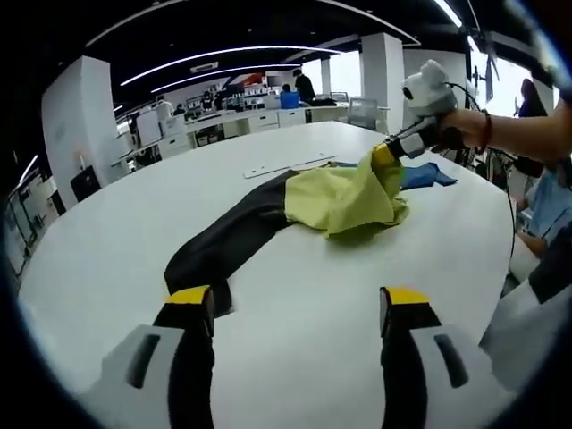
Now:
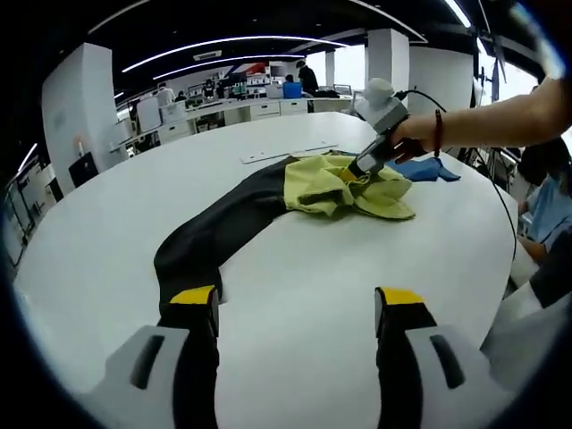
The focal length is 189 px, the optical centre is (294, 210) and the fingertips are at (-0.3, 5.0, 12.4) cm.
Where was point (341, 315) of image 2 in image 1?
[346, 318]
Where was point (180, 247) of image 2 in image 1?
[189, 262]
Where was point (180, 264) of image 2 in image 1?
[190, 278]
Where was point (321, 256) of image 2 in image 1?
[324, 264]
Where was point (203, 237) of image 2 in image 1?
[211, 252]
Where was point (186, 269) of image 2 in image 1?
[196, 282]
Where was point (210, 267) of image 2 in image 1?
[218, 279]
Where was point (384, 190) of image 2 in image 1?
[384, 197]
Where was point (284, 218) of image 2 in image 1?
[287, 231]
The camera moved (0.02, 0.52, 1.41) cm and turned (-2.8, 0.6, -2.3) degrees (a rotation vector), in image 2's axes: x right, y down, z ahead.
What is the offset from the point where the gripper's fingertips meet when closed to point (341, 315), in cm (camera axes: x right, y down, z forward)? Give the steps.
In image 1: (346, 318)
Lens distortion: too large to triangulate
Depth ≈ 16.3 cm
Right of the camera ≈ 4.7 cm
Down from the camera ≈ 10.4 cm
Offset = (right, down, depth) − fingertips = (4.7, 10.4, 16.3) − (-0.3, 5.0, 12.4) = (5.0, 5.4, 3.9) cm
Between the fingers? no
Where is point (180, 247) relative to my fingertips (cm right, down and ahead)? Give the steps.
In image 1: (189, 262)
Lens distortion: too large to triangulate
Depth ≈ 22.4 cm
Right of the camera ≈ -15.8 cm
Down from the camera ≈ 5.0 cm
Offset = (right, down, depth) − fingertips = (-15.8, 5.0, 22.4) − (-0.3, 5.0, 12.4) = (-15.5, 0.0, 10.0) cm
Between the fingers? no
